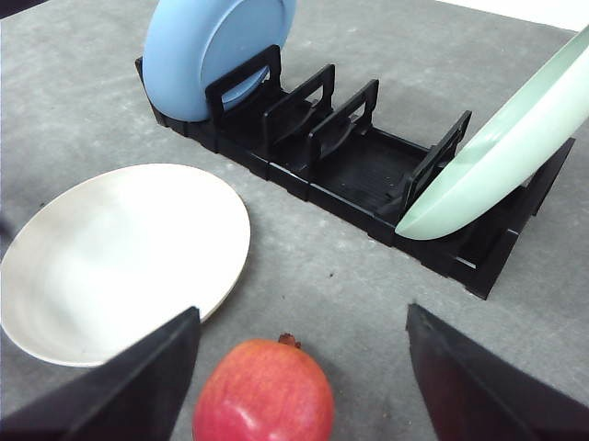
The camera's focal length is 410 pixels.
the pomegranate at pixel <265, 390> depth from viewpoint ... 214 mm.
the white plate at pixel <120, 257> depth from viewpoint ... 365 mm.
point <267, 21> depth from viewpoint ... 403 mm.
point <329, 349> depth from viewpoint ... 300 mm.
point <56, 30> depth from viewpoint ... 670 mm.
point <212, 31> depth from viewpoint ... 345 mm.
